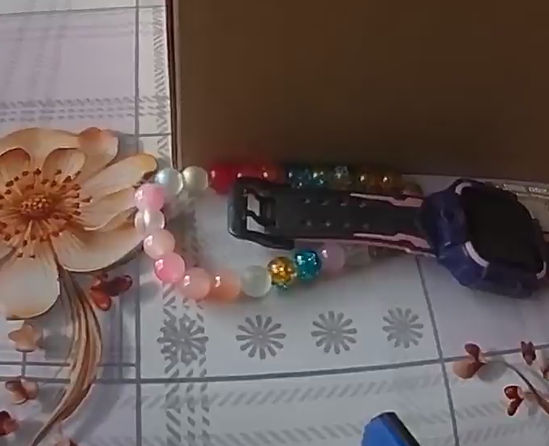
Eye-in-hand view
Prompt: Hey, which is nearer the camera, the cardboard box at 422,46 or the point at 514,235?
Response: The cardboard box at 422,46.

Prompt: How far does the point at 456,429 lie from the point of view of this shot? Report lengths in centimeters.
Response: About 14.9cm.

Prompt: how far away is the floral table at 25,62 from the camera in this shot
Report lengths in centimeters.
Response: About 20.9cm.

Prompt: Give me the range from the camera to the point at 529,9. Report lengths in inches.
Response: About 5.3in.

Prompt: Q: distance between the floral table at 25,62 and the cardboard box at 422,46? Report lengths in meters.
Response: About 0.175m.

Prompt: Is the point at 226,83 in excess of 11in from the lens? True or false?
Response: False.

